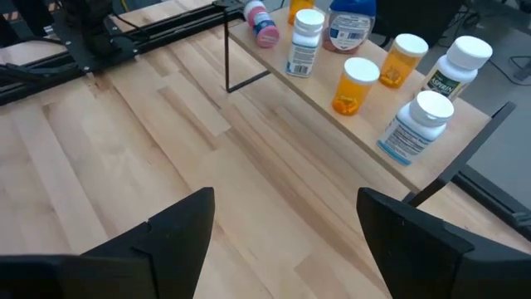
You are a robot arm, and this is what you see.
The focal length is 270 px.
> Which way in the image should the blue-topped bottle at (353, 12) be dragged so it ends up nearer the white cap at (469, 53), left or right?
(A) left (B) right
(B) right
> Would the pink bottle at (262, 25) lead if the white bottle at (417, 124) and the pink bottle at (262, 25) got reeled in toward the camera together?
(A) yes (B) no
(B) no
> If a cloth were dragged sideways across the view toward the left, which would be the final one it met, the white cap at (469, 53) or the pink bottle at (262, 25)?
(A) the pink bottle (B) the white cap
(A) the pink bottle
> If the hand sits mid-frame, which side of it, right or left, has less room to spare because of the blue-topped bottle at (353, 12)?
(A) left (B) right
(B) right
> If x increases rightward in the image, is the image x of the white bottle at (417, 124) minus the image x of the pink bottle at (262, 25) negative or positive?
(A) positive (B) negative
(A) positive
> A scanner reads this picture one horizontal line at a time, beginning with the top line. Which of the white cap at (469, 53) or the white bottle at (417, 124) does it reach first?
(A) the white cap (B) the white bottle
(A) the white cap
